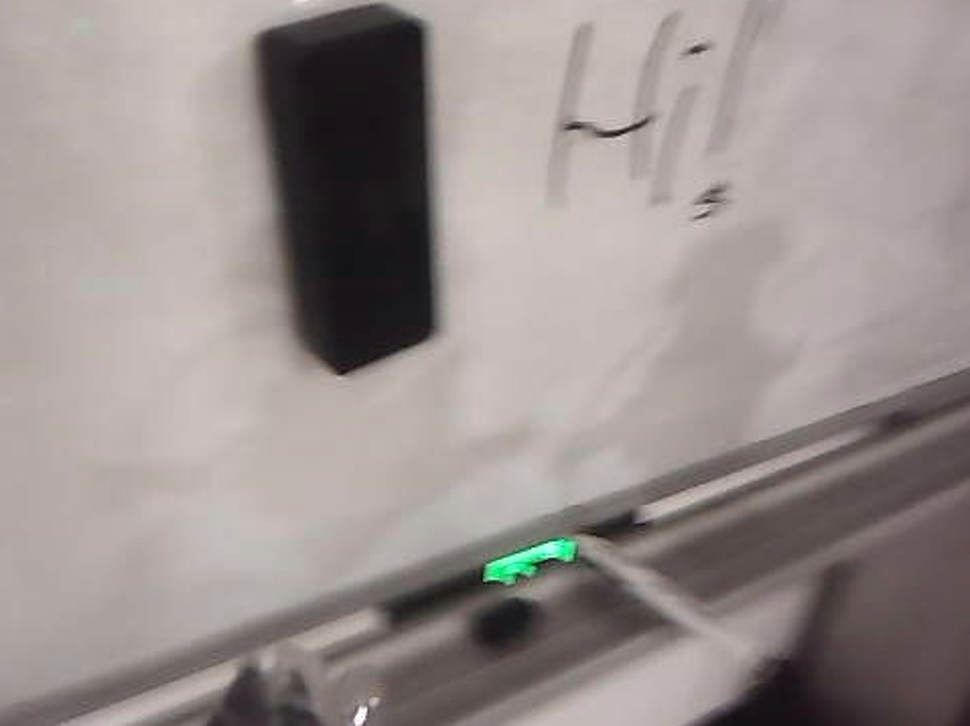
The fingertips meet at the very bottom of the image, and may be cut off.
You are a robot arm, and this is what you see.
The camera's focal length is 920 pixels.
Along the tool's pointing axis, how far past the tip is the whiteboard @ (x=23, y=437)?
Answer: Estimated 0.202 meters.
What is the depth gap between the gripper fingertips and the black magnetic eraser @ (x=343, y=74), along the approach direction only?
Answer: It's 0.233 meters.
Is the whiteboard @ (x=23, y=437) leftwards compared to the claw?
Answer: yes
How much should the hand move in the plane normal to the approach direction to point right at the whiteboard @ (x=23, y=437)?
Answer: Move 0.110 meters left and 0.113 meters down.
